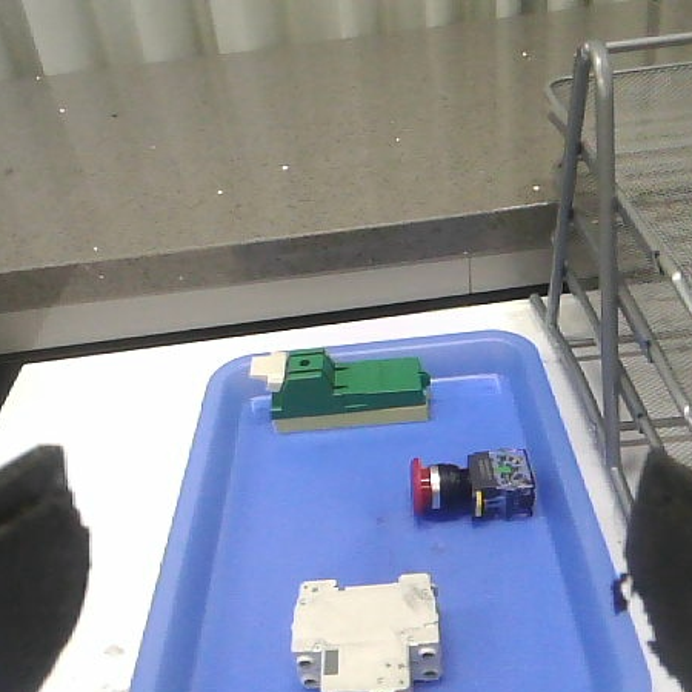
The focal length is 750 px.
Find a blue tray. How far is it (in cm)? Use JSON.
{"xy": [277, 511], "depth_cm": 51.0}
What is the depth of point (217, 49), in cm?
114.3
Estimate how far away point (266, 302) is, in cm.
68.2
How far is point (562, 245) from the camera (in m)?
0.562
